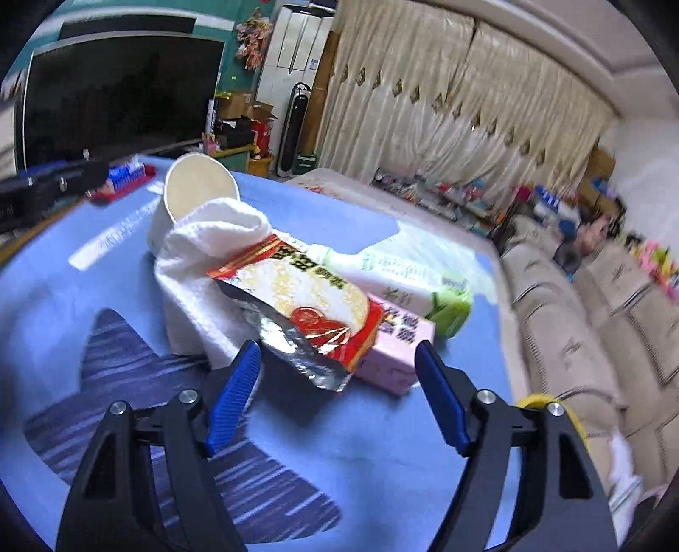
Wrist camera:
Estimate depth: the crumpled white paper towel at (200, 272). ~15.4 cm.
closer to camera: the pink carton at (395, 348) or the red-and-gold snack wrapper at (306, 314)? The red-and-gold snack wrapper.
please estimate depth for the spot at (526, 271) ~131.9 cm.
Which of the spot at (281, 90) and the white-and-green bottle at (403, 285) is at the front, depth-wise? The white-and-green bottle at (403, 285).
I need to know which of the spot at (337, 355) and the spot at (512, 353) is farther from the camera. The spot at (512, 353).
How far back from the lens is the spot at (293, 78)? ~188.4 cm.
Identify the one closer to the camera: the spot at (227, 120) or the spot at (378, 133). The spot at (227, 120).
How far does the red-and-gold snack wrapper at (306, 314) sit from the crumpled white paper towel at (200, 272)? ~7.7 cm.
